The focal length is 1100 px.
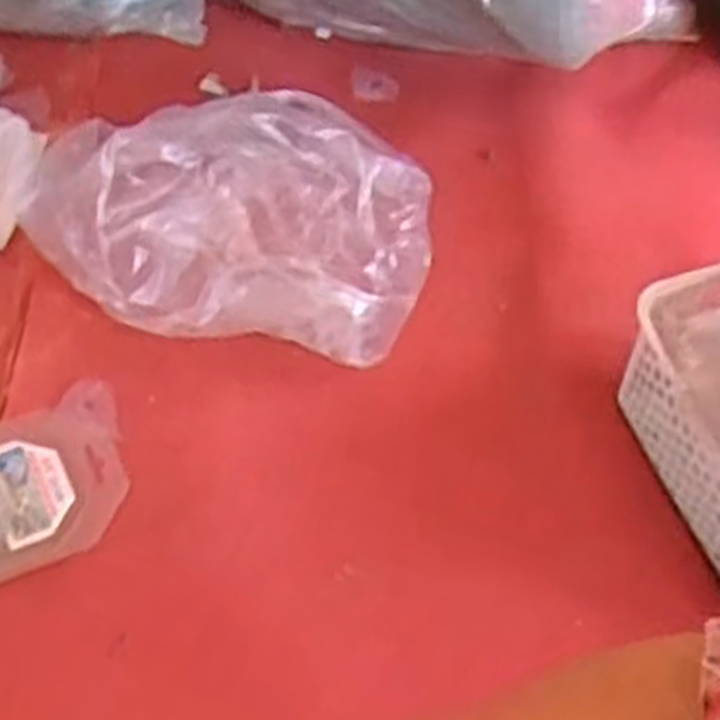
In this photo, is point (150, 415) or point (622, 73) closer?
point (150, 415)

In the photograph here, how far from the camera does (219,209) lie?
76.5cm

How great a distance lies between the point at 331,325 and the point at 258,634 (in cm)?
20.4

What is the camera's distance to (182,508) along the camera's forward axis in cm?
65.1

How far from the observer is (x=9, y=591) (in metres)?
0.615

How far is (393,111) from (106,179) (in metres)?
0.303

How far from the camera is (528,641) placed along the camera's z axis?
0.646m

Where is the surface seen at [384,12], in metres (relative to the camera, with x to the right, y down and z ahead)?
(0.019, -0.267, 0.854)

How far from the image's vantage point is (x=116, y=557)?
2.069 feet

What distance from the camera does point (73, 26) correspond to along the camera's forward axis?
0.899 metres

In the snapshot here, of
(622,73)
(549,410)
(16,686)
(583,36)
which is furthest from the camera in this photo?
(622,73)

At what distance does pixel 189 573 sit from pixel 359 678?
0.114m

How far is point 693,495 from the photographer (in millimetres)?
691

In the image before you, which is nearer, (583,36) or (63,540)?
(63,540)

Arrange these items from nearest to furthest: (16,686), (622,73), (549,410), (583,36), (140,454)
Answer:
(16,686) < (140,454) < (549,410) < (583,36) < (622,73)

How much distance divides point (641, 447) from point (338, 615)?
236 mm

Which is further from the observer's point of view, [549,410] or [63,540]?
[549,410]

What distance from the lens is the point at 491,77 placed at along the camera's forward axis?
0.917 metres

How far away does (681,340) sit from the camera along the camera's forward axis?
685 mm

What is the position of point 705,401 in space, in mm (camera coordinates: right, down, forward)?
(195, 24, 639)

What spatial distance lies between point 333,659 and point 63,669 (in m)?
0.153

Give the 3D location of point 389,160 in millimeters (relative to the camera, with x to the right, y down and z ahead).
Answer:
(21, -142, 788)

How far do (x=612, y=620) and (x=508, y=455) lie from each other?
0.395 feet
